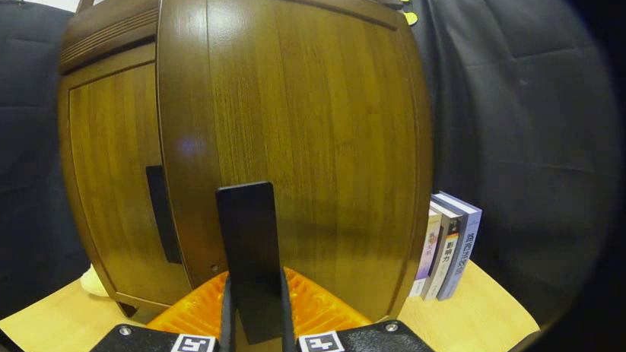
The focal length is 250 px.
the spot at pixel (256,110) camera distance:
14.3 cm
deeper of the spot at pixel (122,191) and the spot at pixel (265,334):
the spot at pixel (122,191)
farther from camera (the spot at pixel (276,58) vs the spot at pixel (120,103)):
the spot at pixel (120,103)
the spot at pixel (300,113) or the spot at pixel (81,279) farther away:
the spot at pixel (81,279)
